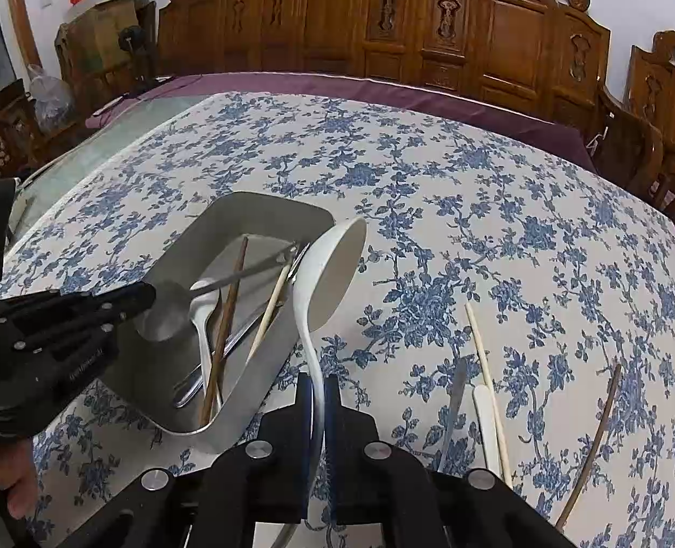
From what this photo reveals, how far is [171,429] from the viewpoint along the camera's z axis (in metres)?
0.20

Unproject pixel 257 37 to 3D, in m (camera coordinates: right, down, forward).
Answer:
(-0.331, -1.068, 1.180)

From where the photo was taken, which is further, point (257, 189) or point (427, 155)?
point (427, 155)

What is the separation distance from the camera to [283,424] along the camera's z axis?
9.0cm

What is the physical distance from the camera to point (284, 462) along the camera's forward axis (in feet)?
0.24

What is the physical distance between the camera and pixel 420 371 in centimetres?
23.7

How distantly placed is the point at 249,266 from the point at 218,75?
4.731ft

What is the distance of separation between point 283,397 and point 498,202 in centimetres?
34.0

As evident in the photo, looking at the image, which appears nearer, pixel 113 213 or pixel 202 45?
pixel 113 213

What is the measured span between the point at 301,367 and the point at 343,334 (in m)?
0.04

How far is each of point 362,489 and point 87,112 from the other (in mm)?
1963

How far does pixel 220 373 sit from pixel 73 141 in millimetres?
1840

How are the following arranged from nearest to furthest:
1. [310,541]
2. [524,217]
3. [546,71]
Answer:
[310,541], [524,217], [546,71]

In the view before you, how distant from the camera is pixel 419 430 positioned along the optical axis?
0.679 feet

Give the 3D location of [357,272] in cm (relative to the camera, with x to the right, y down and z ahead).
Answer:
(1.8, -0.1, 30.2)

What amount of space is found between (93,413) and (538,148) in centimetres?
106.3

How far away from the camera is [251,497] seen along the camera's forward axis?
0.199 ft

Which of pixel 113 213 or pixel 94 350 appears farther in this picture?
pixel 113 213

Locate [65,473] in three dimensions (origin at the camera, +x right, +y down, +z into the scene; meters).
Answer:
(-0.221, 0.157, 0.164)

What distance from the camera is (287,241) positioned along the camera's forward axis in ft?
1.06

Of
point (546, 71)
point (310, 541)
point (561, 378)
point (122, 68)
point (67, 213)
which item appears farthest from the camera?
point (122, 68)

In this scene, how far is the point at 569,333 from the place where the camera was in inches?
9.98

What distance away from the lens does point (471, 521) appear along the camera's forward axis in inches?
2.06
